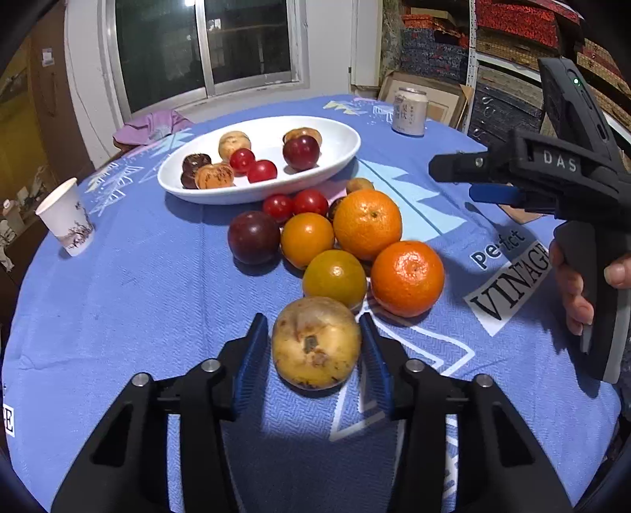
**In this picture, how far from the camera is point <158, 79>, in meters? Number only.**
0.904

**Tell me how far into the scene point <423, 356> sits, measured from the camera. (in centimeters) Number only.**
12.1

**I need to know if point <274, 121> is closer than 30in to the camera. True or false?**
true

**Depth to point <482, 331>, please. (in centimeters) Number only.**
12.4

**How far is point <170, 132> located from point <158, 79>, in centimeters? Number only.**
57.6

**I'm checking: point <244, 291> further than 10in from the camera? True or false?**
false

